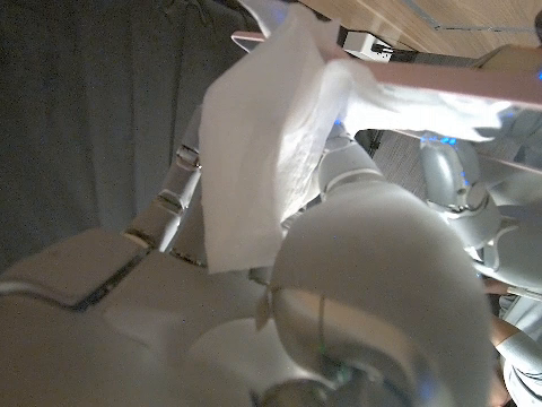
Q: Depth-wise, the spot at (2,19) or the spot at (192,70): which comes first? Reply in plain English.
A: When the spot at (2,19) and the spot at (192,70) are compared by distance to the camera, the closer is the spot at (2,19).
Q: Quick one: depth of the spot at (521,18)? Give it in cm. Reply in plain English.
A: The distance from the camera to the spot at (521,18) is 42 cm.
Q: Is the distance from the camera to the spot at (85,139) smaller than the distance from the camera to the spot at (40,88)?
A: no
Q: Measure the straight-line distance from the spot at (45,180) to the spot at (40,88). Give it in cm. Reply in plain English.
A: Between the spot at (45,180) and the spot at (40,88), the distance is 17 cm.
